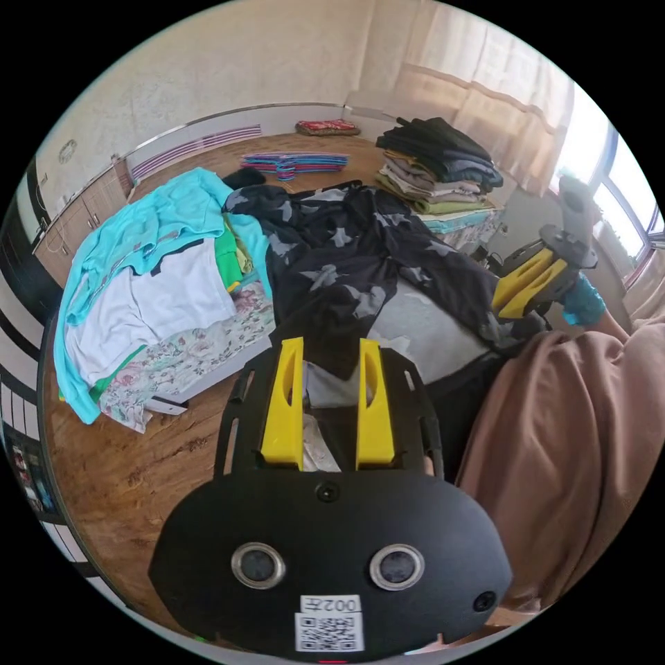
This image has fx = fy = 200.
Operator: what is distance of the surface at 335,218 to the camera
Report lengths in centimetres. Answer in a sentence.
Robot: Looking through the camera, the surface at 335,218 is about 45.4 centimetres away.
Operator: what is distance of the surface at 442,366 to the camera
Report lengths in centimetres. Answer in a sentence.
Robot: Looking through the camera, the surface at 442,366 is about 21.8 centimetres away.
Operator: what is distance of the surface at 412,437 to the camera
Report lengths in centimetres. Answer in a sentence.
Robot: Looking through the camera, the surface at 412,437 is about 6.5 centimetres away.
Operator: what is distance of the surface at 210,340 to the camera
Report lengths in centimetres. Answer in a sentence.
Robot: Looking through the camera, the surface at 210,340 is about 46.6 centimetres away.
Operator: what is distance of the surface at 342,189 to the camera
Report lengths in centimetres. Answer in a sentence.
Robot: Looking through the camera, the surface at 342,189 is about 55.4 centimetres away.
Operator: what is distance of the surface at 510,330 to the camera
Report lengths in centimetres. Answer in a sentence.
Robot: Looking through the camera, the surface at 510,330 is about 24.3 centimetres away.
